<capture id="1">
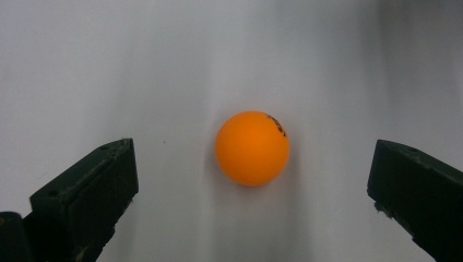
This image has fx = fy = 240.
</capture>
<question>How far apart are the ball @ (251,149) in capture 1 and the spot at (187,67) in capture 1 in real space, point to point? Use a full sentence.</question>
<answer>A string stretched from the ball @ (251,149) in capture 1 to the spot at (187,67) in capture 1 would measure 0.094 m.</answer>
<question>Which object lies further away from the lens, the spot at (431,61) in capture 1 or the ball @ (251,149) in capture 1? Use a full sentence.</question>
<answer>Looking at the spot at (431,61) in capture 1 and the ball @ (251,149) in capture 1, the one further back is the spot at (431,61) in capture 1.</answer>
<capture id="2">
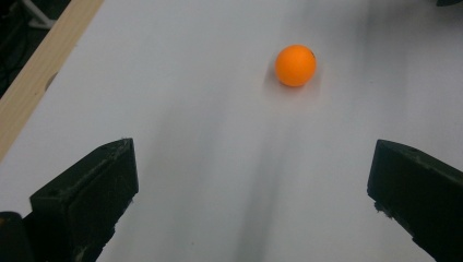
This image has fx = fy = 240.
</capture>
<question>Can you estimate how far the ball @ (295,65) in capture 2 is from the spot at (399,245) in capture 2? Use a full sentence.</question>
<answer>The estimated distance from the ball @ (295,65) in capture 2 to the spot at (399,245) in capture 2 is 0.172 m.</answer>
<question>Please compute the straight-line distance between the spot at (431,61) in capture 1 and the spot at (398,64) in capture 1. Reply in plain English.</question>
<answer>Straight-line distance, the spot at (431,61) in capture 1 to the spot at (398,64) in capture 1: 0.022 m.</answer>
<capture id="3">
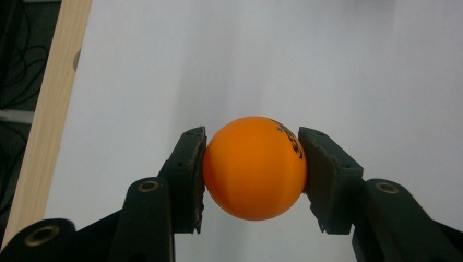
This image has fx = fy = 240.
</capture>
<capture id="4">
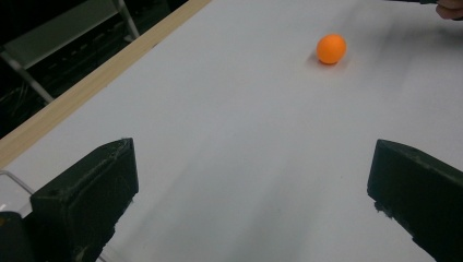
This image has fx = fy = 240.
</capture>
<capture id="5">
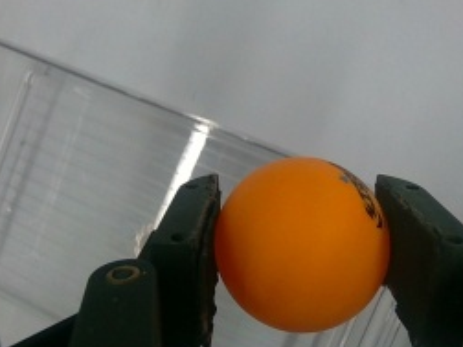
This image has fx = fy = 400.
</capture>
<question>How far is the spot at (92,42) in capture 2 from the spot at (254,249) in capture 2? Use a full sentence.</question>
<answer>From the spot at (92,42) in capture 2 to the spot at (254,249) in capture 2 it is 0.344 m.</answer>
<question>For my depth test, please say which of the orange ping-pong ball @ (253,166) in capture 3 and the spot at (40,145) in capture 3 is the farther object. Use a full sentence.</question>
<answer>Of the orange ping-pong ball @ (253,166) in capture 3 and the spot at (40,145) in capture 3, the more remote from the camera is the spot at (40,145) in capture 3.</answer>
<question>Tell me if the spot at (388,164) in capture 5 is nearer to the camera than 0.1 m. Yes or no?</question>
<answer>No.</answer>
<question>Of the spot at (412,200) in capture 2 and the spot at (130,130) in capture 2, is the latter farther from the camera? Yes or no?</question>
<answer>Yes.</answer>
